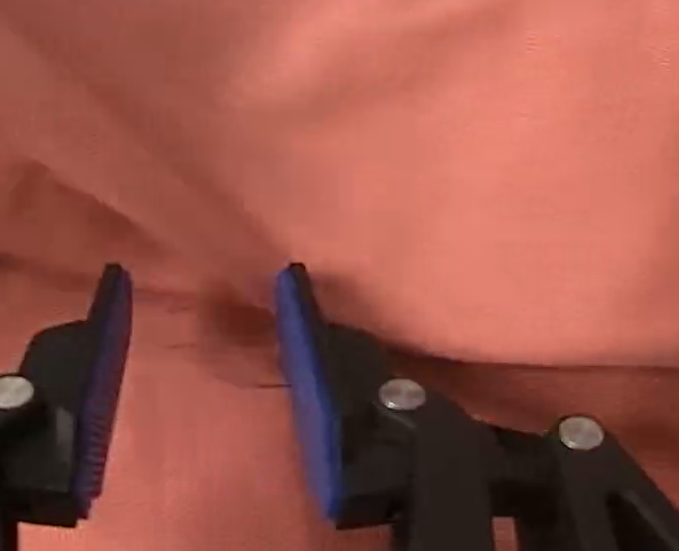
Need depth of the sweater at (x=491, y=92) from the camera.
5.8 inches.
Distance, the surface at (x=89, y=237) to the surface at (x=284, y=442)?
3.2 inches.
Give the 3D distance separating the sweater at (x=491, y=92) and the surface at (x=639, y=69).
1.7 inches.
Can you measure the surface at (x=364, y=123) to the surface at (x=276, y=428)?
3.1 inches.
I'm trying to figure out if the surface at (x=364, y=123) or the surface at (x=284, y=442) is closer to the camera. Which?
The surface at (x=284, y=442).
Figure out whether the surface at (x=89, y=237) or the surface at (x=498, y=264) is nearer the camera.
The surface at (x=498, y=264).
